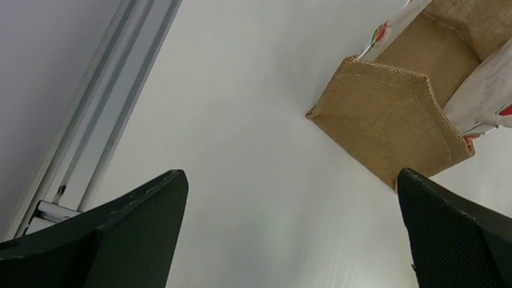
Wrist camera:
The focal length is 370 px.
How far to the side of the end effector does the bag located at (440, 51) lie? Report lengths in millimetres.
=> About 192mm right, I think.
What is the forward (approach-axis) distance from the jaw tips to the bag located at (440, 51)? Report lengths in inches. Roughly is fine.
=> Approximately 12in.
